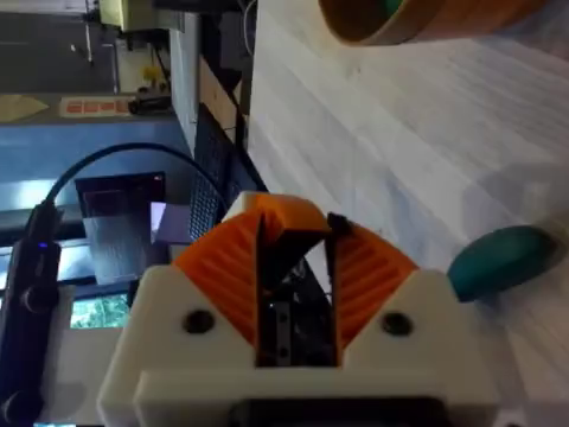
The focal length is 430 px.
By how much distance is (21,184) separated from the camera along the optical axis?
2728 mm

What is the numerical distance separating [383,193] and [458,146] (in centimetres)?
10.8

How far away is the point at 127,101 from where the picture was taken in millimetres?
3411

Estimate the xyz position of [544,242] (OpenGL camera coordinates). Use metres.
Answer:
(0.141, -0.016, -0.233)

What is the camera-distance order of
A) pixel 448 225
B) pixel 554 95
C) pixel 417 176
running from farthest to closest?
pixel 417 176, pixel 448 225, pixel 554 95

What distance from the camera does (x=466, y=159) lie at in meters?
0.303

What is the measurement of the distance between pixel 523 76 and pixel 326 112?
274mm

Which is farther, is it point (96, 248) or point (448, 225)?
point (96, 248)

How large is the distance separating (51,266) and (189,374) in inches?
9.17

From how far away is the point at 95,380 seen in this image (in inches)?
10.12

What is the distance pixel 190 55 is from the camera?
2.130 metres

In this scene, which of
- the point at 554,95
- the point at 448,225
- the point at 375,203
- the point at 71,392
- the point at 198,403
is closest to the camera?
the point at 198,403

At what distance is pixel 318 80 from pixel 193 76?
1.702 meters

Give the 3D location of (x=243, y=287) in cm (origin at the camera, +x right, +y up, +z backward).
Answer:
(-1.2, -2.2, -13.0)

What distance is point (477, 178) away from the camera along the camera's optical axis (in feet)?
0.969

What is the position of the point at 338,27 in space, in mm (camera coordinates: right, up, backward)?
(33, 114, -264)

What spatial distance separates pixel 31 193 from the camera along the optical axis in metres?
2.778

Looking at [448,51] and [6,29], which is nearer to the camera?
[448,51]

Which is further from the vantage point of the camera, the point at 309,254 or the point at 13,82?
the point at 13,82

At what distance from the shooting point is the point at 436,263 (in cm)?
34.6

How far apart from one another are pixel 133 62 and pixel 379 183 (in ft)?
19.328

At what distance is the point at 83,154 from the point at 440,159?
2.966 m

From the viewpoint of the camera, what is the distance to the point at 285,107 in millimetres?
637
